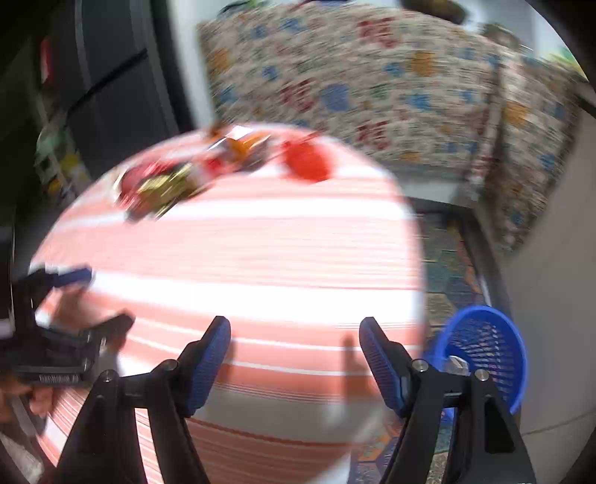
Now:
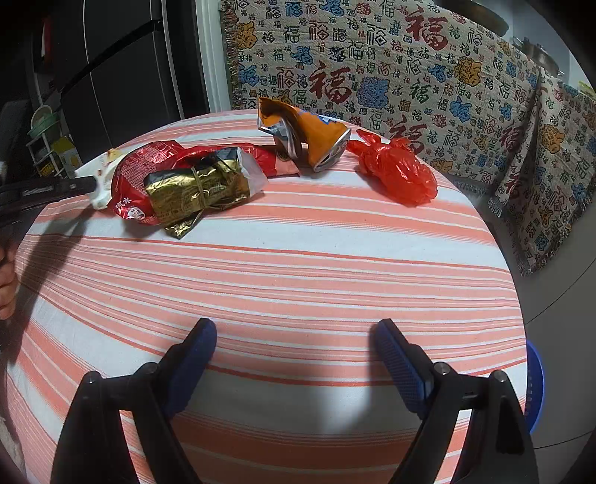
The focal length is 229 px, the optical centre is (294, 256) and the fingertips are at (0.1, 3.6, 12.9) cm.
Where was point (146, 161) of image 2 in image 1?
[140, 172]
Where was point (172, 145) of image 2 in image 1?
[156, 160]
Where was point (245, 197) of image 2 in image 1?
[199, 189]
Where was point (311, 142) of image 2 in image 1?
[237, 150]
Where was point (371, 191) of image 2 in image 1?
[286, 177]
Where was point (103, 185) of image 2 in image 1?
[115, 191]
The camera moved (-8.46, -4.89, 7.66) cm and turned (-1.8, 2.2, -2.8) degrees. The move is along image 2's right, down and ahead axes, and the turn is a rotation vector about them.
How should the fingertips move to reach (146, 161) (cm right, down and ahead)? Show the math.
Same point in image 1: (140, 172)
Lens distortion: too large to triangulate
Depth ~ 15.8 cm
Right of the camera ~ -13.0 cm
Down from the camera ~ -8.4 cm
Offset = (right, down, depth) - fingertips = (-13.0, -8.4, 15.8) - (0.1, 3.6, 12.9) = (-13.1, -12.0, 2.9) cm
Is that point where the fingertips would close? no
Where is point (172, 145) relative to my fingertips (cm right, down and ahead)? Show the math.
Same point in image 1: (156, 160)
Lens distortion: too large to triangulate
Depth ~ 18.1 cm
Right of the camera ~ -11.9 cm
Down from the camera ~ -10.8 cm
Offset = (right, down, depth) - fingertips = (-11.9, -10.8, 18.1) - (0.1, 3.6, 12.9) = (-12.0, -14.4, 5.2) cm
Is that point where the fingertips would close? no
